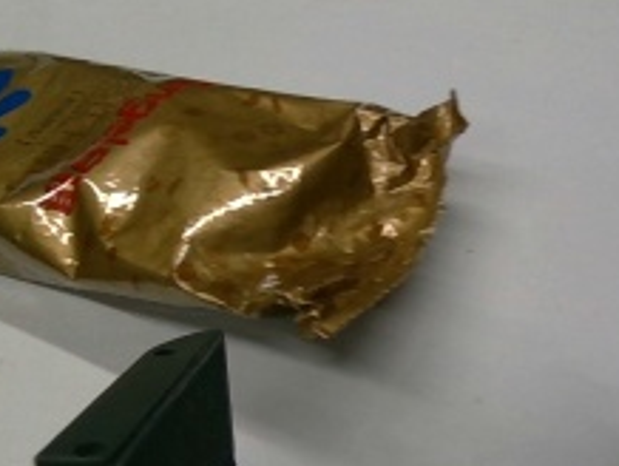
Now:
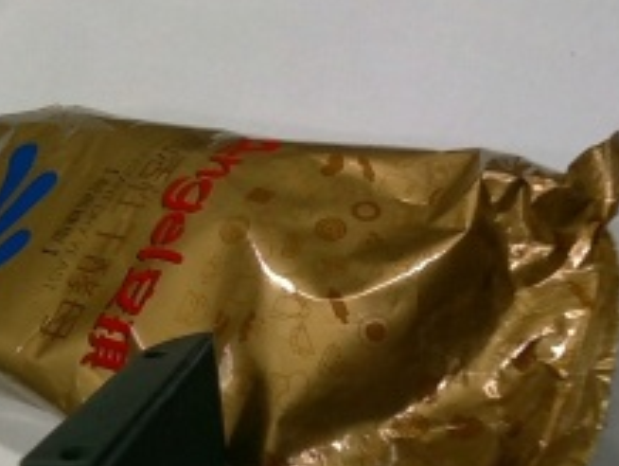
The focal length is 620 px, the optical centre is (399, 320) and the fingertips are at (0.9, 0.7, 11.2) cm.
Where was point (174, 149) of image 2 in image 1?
[129, 79]
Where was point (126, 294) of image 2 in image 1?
[79, 161]
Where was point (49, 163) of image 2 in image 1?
[23, 84]
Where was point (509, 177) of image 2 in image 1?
[376, 115]
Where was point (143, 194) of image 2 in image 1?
[103, 108]
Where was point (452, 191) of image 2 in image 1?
[336, 122]
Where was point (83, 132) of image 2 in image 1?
[53, 65]
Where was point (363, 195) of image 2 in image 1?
[271, 120]
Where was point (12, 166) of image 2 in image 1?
out of view
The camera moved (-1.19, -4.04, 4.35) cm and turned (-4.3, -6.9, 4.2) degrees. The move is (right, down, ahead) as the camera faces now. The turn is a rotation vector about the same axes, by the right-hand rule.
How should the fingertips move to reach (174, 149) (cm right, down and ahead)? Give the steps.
In image 1: (129, 79)
Lens distortion: small
Without the rotation = (129, 79) rotated by (4.3, 6.9, -4.2) degrees = (189, 54)
Shift in y = 54 - 149 = -95 px
Pixels from centre = 54 - 320 = -266 px
Depth = (focal length * move down - pixels from centre * move ahead) / shift = (620 * (-4.04) - (-266) * 4.35) / (-95) = (-2504.8 - (-1157.1)) / (-95) = -1347.7 / (-95) = 14.2 cm
Right of the camera = (x - centre x) * depth / focal length = (174 - 399) * 14.2 / 620 = -5.2 cm
Down from the camera = (y - centre y) * depth / focal length = (149 - 320) * 14.2 / 620 = -3.9 cm
Offset = (right, down, depth) - fingertips = (-5.2, -3.9, 14.2) - (0.9, 0.7, 11.2) = (-6.1, -4.6, 3.0) cm
Between the fingers? no
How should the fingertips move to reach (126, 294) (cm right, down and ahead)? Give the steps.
In image 1: (79, 161)
Lens distortion: small
Without the rotation = (79, 161) rotated by (4.3, 6.9, -4.2) degrees = (151, 141)
Shift in y = 141 - 294 = -153 px
Pixels from centre = 141 - 320 = -179 px
Depth = (focal length * move down - pixels from centre * move ahead) / shift = (620 * (-4.04) - (-179) * 4.35) / (-153) = (-2504.8 - (-778.65)) / (-153) = -1726.15 / (-153) = 11.3 cm
Right of the camera = (x - centre x) * depth / focal length = (126 - 399) * 11.3 / 620 = -5.0 cm
Down from the camera = (y - centre y) * depth / focal length = (294 - 320) * 11.3 / 620 = -0.5 cm
Offset = (right, down, depth) - fingertips = (-5.0, -0.5, 11.3) - (0.9, 0.7, 11.2) = (-5.9, -1.2, 0.1) cm
Between the fingers? no
